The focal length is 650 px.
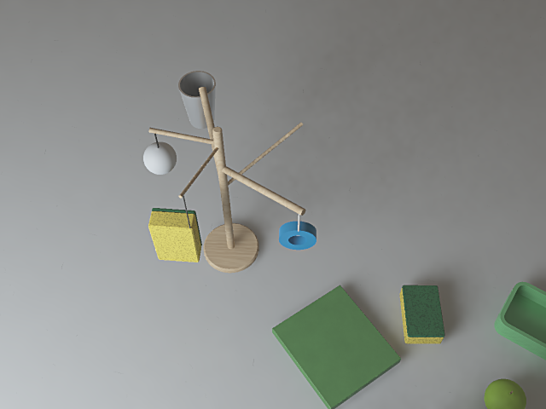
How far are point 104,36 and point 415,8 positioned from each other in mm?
850

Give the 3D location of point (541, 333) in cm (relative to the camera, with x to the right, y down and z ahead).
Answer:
(51.6, 24.9, 124.6)

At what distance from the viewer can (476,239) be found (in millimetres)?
1370

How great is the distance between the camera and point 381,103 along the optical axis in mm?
1590

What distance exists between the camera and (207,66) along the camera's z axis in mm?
1666

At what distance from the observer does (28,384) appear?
1.200m

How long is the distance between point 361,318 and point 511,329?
0.279 m

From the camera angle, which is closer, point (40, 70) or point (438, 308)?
point (438, 308)

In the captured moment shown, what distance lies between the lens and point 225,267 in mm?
1320

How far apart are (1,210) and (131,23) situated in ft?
2.124

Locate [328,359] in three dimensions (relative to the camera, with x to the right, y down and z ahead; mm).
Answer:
(102, 287, 1202)

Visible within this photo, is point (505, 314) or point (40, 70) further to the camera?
point (40, 70)

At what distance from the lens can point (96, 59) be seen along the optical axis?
1684 mm

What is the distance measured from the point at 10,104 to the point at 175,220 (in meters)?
0.762

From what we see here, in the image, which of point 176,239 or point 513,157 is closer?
point 176,239

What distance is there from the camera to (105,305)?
1290 millimetres

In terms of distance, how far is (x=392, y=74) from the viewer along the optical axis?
1645mm
